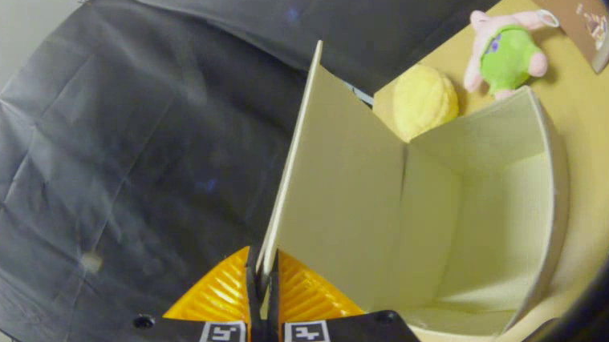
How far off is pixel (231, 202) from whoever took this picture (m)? 0.702
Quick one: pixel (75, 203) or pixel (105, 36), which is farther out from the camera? pixel (105, 36)
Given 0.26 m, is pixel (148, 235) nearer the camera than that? nope
